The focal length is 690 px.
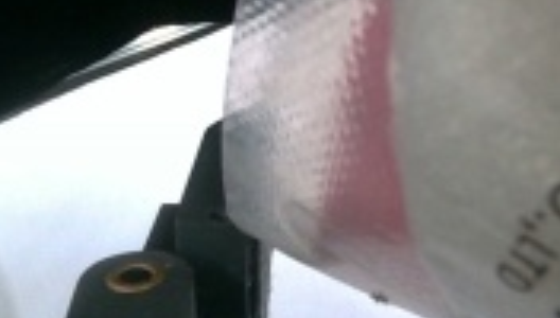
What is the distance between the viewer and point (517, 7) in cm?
4.7

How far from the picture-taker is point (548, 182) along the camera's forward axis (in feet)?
0.17

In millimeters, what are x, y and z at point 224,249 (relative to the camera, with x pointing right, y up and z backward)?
(-7, -11, -86)

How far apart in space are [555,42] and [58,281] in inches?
9.66

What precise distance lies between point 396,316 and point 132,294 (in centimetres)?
17.2

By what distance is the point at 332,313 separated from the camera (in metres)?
0.24

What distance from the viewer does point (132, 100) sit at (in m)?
0.33

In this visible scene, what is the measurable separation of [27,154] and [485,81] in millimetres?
291

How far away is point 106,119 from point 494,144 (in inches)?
11.21

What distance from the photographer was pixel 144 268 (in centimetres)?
8.1

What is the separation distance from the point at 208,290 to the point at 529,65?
5.1 centimetres

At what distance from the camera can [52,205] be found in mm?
289

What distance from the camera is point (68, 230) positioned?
27.9cm

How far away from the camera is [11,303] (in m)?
0.26

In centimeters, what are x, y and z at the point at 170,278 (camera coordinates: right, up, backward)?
(-1.2, -1.3, -7.8)

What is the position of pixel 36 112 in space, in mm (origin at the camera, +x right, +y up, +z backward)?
(-115, 22, -331)

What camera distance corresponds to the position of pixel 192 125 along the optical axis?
0.31 m

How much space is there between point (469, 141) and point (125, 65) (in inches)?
12.21
